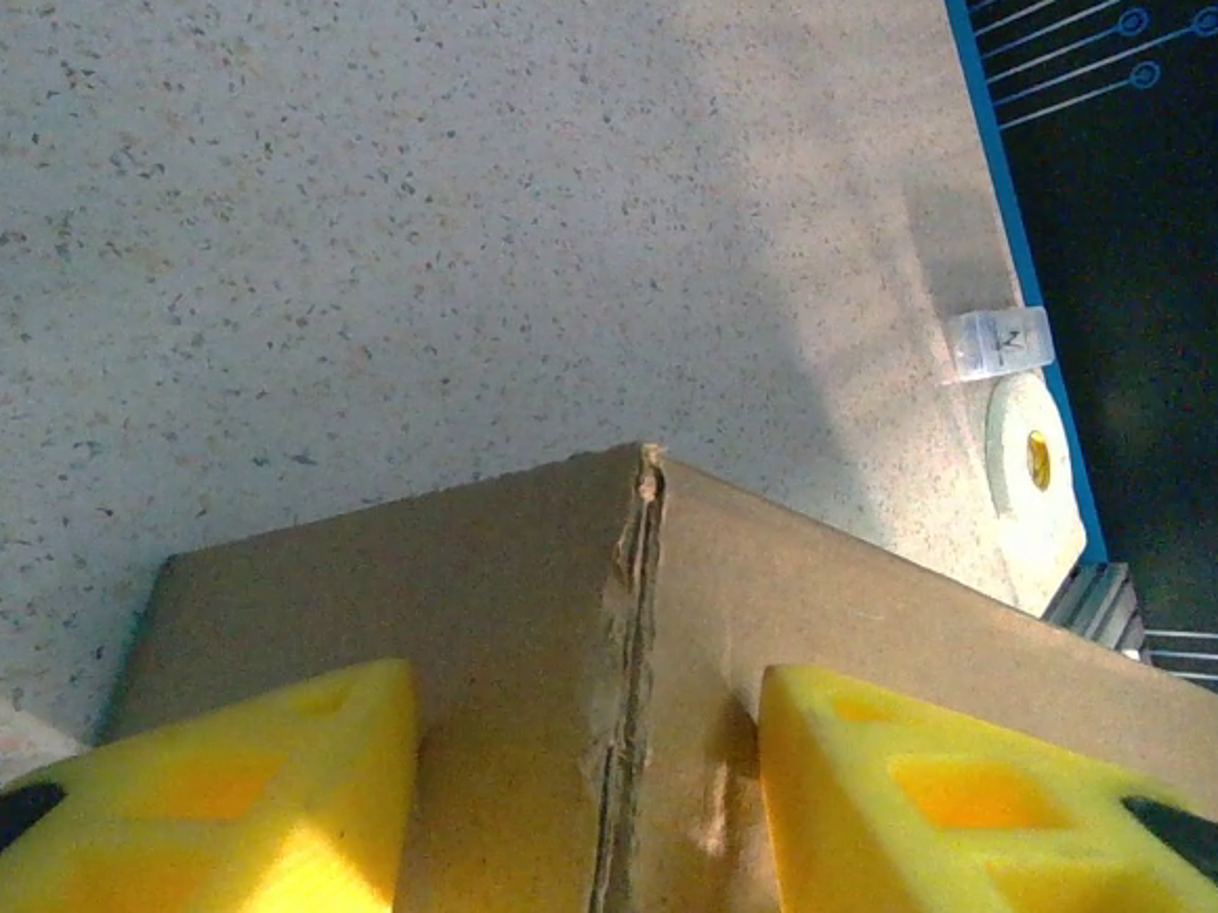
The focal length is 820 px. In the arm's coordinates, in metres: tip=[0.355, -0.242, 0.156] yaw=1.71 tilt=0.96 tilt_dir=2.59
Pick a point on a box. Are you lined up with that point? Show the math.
Box: pixel (595, 607)
Going straight down, the gripper lands at: (584, 708)
Gap right in the image ≈ -0.005 m
Gap up in the image ≈ 0.012 m
Image right, in the arm's axes = (cos(yaw), sin(yaw)) = (cos(1.71), sin(1.71)) = (-0.139, 0.990)
Image up, in the arm's axes = (-sin(yaw), cos(yaw)) = (-0.990, -0.139)
Move = gap right * image right + gap up * image up = -0.005 * (-0.139, 0.990) + 0.012 * (-0.990, -0.139) = (-0.011, -0.007) m
New position = tip + move = (0.355, -0.242) + (-0.011, -0.007) = (0.344, -0.249) m
Distance to move = sqrt((-0.011)^2 + (-0.007)^2) = 0.013 m
Lined up (within 0.02 m)? 0.013 < 0.02, so yes
